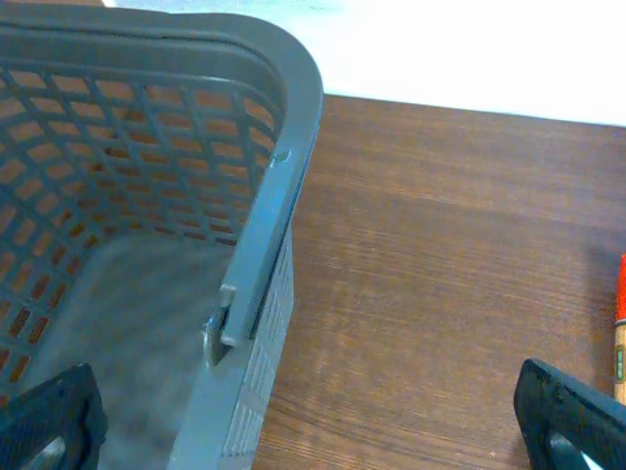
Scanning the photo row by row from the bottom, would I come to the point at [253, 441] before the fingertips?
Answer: yes
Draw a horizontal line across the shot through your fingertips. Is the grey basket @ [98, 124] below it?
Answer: no
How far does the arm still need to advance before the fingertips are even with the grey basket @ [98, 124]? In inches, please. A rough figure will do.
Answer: 10
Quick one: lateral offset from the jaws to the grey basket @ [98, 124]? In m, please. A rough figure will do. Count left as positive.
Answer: +0.17
